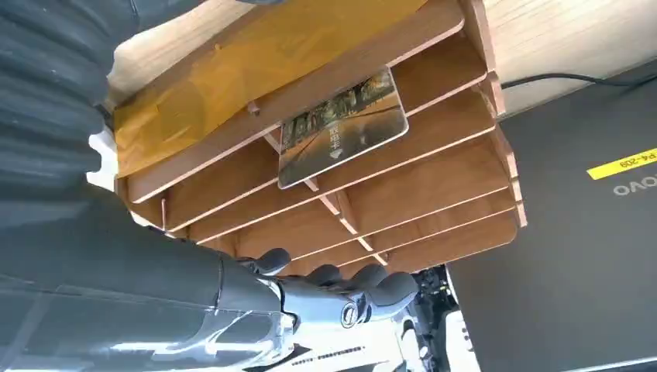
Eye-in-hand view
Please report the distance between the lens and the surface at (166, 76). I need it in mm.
197
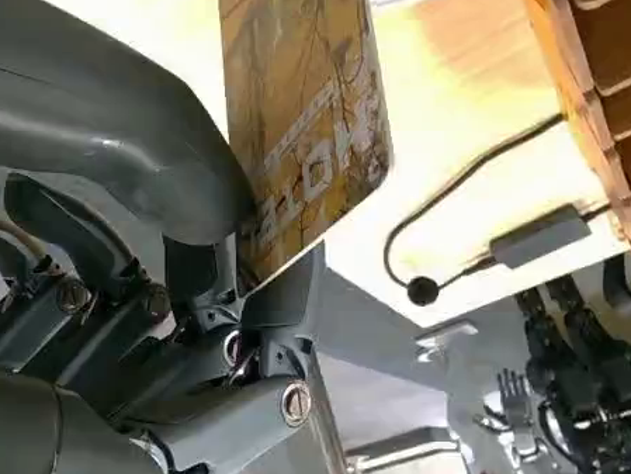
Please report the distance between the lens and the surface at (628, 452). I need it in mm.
1896
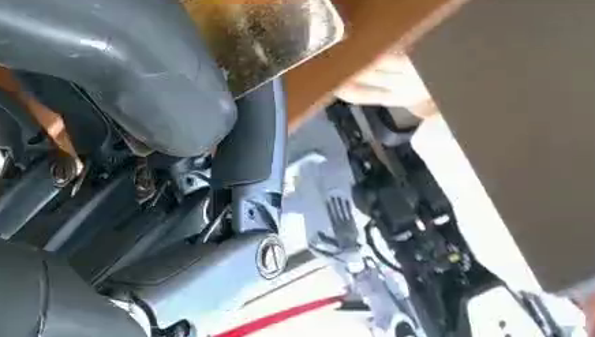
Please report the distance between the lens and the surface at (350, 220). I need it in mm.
2130
